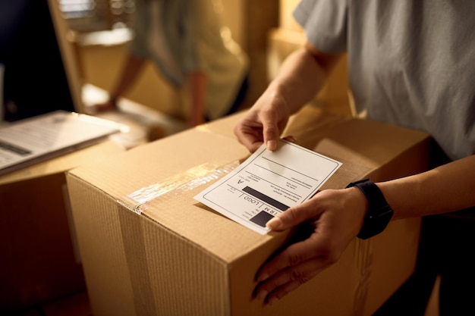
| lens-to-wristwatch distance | 0.692 metres |
